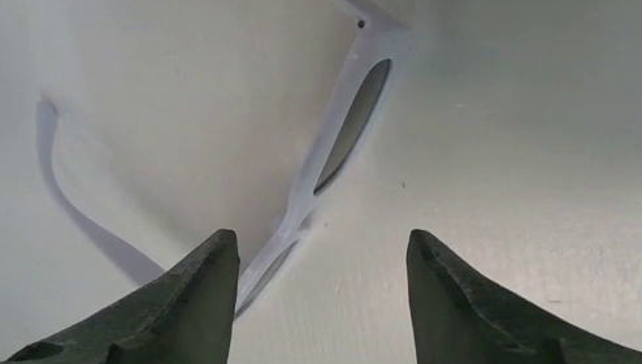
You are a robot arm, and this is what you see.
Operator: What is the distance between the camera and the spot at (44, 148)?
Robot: Depth: 29.4 cm.
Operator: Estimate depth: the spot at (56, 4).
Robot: It's 26.2 cm away.
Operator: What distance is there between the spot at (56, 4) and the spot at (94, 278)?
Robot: My estimate is 14.2 cm.
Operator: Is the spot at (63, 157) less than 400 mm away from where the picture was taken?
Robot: Yes.
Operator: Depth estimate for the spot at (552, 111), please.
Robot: Around 17.2 cm.
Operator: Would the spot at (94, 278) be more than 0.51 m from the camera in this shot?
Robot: No.
